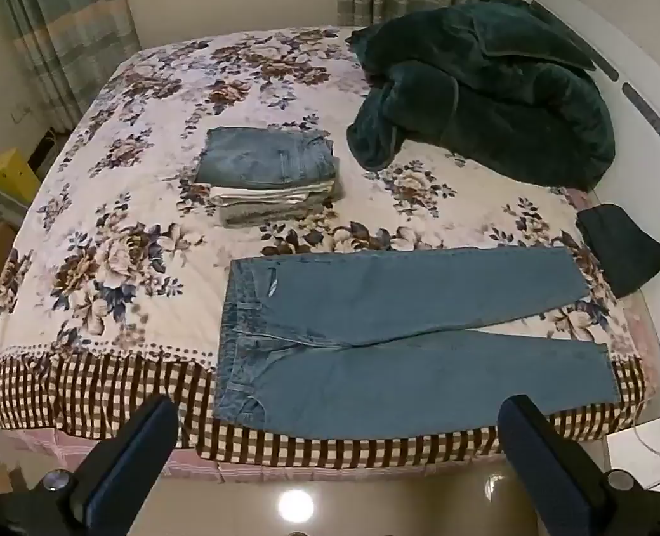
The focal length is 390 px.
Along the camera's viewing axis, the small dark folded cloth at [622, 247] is eighty centimetres out.
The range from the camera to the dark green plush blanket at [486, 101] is ninety-five centimetres.
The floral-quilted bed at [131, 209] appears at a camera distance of ninety-six centimetres.
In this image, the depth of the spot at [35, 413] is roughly sixty-six centimetres.
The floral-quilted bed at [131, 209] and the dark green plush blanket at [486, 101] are one hundred two centimetres apart.
